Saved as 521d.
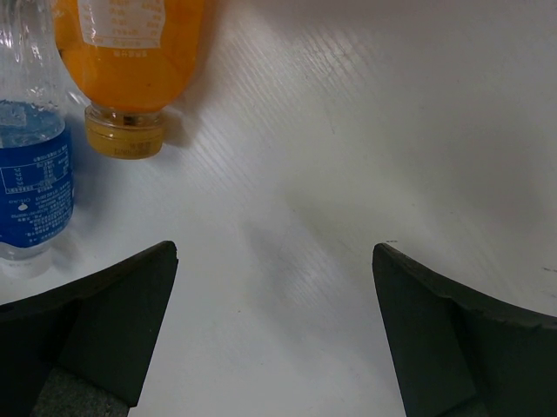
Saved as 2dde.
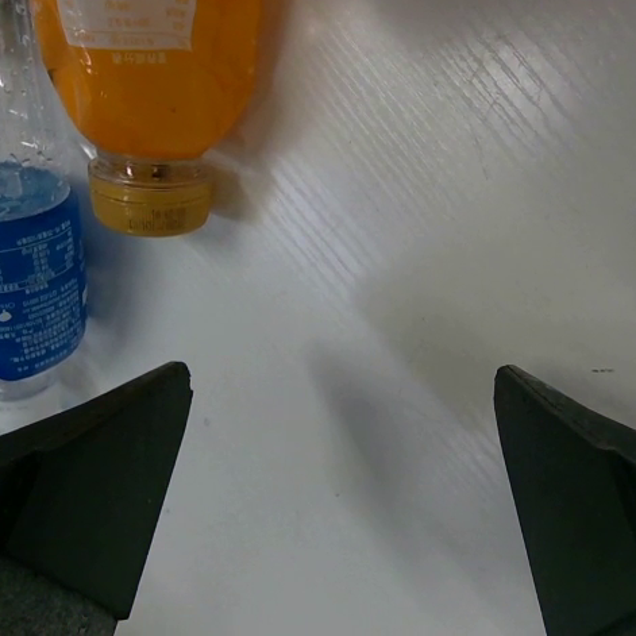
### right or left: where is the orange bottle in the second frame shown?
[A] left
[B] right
[A]

